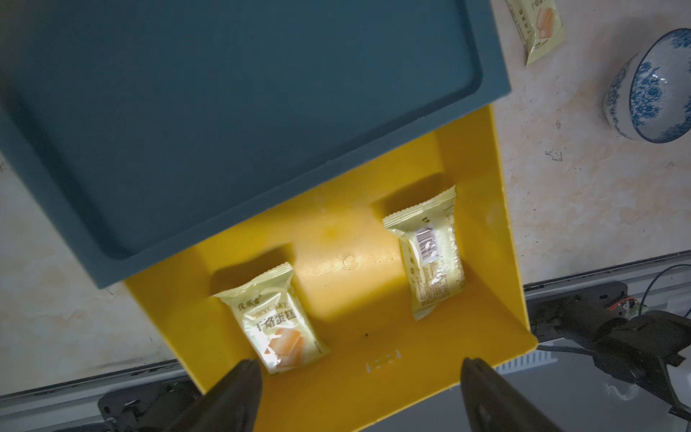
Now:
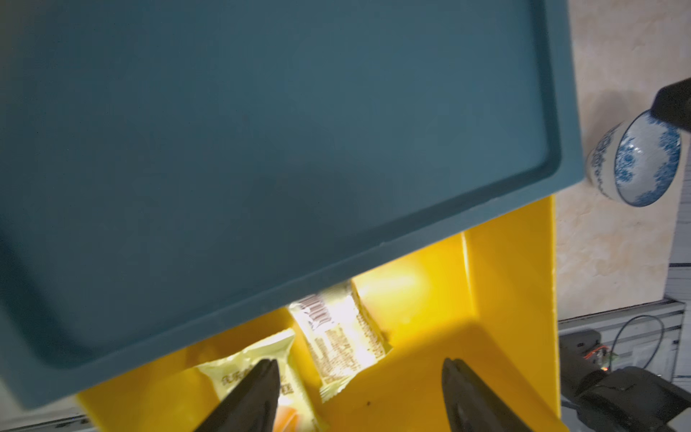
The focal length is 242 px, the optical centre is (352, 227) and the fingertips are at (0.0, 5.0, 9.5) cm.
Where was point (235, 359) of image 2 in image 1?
[247, 291]
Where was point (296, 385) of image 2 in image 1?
[297, 311]
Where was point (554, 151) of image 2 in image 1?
[473, 69]
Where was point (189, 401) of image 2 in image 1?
[216, 324]
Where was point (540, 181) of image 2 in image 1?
[464, 98]
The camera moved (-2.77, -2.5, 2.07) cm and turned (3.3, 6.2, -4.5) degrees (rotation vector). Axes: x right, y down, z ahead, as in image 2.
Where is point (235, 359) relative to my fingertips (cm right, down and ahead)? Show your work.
Same point in image 1: (247, 291)
Lens distortion: small
Corrected for the turn = (247, 291) rotated by (-3.3, -6.2, 4.5) degrees = (206, 300)
Shift in y = 300 - 359 = -59 px
Pixels from centre = 300 - 227 = 73 px
Depth = (focal length · move down - pixels from centre · move ahead) / shift = (242 · (-2.5) - 73 · 2.07) / (-59) = (-605 - 151.11) / (-59) = -756.11 / (-59) = 12.8 cm
Right of the camera ≈ -6.2 cm
Down from the camera ≈ 6.5 cm
Offset = (right, down, depth) - fingertips = (-6.2, 6.5, 12.8) - (0.0, 5.0, 9.5) = (-6.2, 1.5, 3.3) cm
If I closed now, would that point be between the fingertips? no
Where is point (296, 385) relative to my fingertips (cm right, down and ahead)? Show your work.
Same point in image 1: (297, 311)
Lens distortion: small
Corrected for the turn = (297, 311) rotated by (-3.3, -6.2, 4.5) degrees = (260, 324)
Shift in y = 324 - 385 = -61 px
Pixels from centre = 324 - 227 = 97 px
Depth = (focal length · move down - pixels from centre · move ahead) / shift = (242 · (-2.5) - 97 · 2.07) / (-61) = (-605 - 200.79) / (-61) = -805.79 / (-61) = 13.2 cm
Right of the camera ≈ -3.1 cm
Down from the camera ≈ 8.1 cm
Offset = (right, down, depth) - fingertips = (-3.1, 8.1, 13.2) - (0.0, 5.0, 9.5) = (-3.1, 3.1, 3.7) cm
If I closed now, would that point be between the fingertips? no
